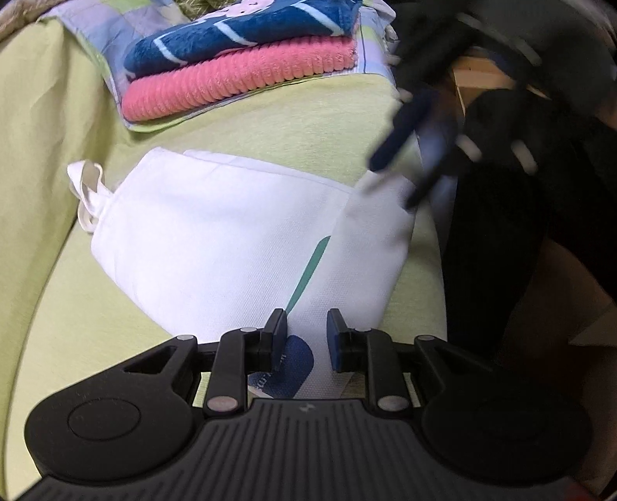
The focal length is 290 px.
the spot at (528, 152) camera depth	11.6 cm
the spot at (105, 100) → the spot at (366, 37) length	57.8 cm
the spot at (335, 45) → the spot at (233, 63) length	17.5 cm
